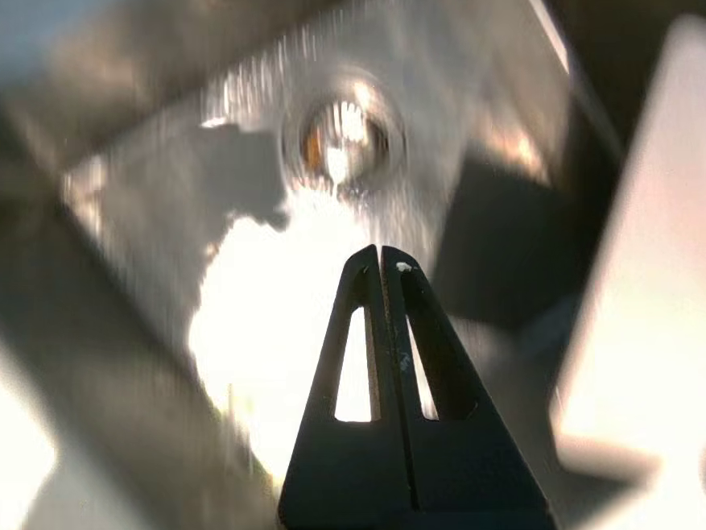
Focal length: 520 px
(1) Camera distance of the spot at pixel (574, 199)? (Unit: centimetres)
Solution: 49.8 centimetres.
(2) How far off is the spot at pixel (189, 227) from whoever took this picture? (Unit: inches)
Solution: Roughly 17.2 inches.
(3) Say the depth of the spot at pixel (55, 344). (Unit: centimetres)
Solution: The camera is 26.9 centimetres from the spot at pixel (55, 344).
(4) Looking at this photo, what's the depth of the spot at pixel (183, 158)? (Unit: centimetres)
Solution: Roughly 43.5 centimetres.
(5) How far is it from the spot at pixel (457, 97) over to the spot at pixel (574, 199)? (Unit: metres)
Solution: Somewhere around 0.146 metres.
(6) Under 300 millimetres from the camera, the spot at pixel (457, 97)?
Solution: nope
